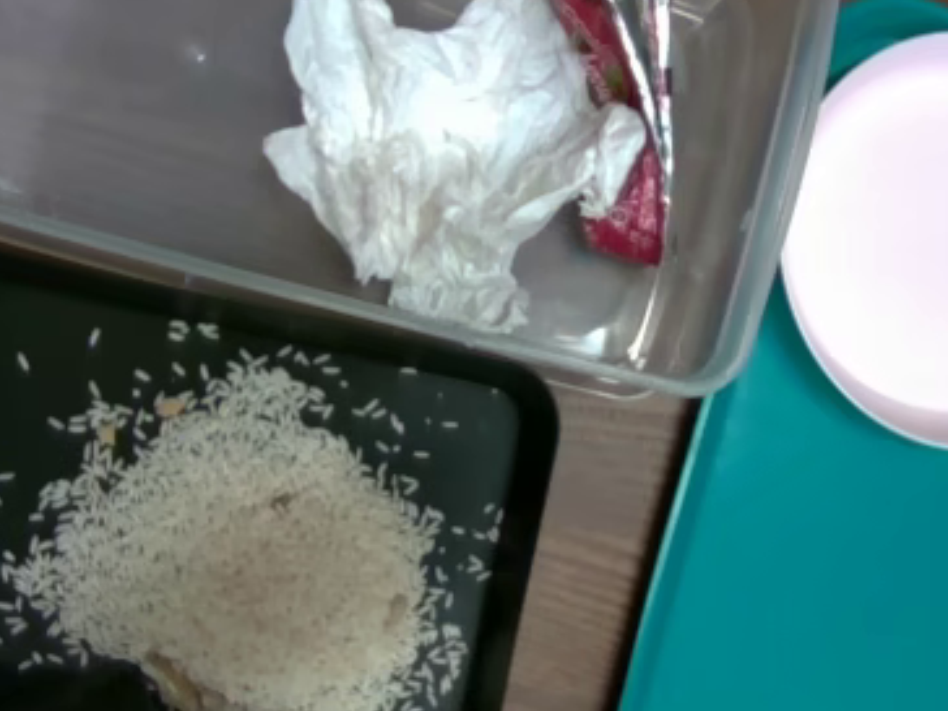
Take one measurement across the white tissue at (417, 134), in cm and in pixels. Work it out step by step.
True size ≈ 12.5 cm
Opposite edges: (302, 105), (620, 185)
Size in pixels = √((620 - 302)² + (185 - 105)²) = 328 px
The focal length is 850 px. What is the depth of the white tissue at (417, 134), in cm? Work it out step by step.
Depth = focal length · true size / size in pixels = 850 · 12.5 / 328 = 32.4 cm
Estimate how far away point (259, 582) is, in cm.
34.4
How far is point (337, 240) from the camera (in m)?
0.35
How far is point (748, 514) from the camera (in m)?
0.38
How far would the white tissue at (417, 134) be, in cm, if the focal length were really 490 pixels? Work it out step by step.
Depth = focal length · true size / size in pixels = 490 · 12.5 / 328 = 18.7 cm
